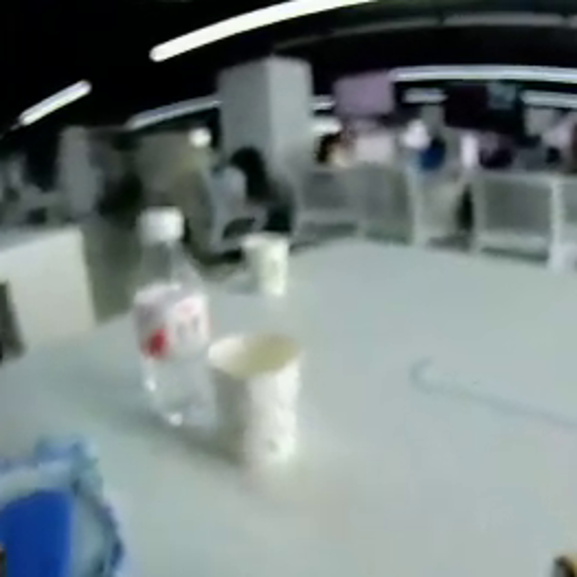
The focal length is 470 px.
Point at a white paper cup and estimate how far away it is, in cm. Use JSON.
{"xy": [264, 391], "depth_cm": 30.1}
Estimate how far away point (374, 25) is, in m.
4.04
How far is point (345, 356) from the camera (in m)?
0.50
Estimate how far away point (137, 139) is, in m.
5.17
